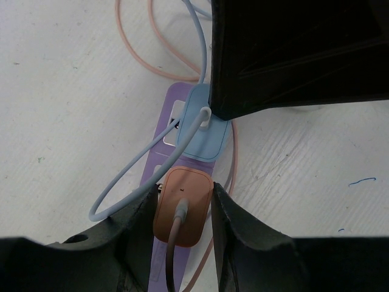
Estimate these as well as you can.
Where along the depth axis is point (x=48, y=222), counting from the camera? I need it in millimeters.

It's roughly 200 mm from the lens.

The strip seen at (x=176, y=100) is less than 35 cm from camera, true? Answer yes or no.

yes

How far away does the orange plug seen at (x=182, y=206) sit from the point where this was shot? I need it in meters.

It's 0.123 m away.

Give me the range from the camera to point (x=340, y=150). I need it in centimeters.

I'd estimate 20.0 cm.

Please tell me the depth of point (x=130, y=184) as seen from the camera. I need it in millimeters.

The depth is 201 mm.

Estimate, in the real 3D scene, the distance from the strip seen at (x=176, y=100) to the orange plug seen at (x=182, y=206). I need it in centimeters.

Around 8.3 cm, point to point.

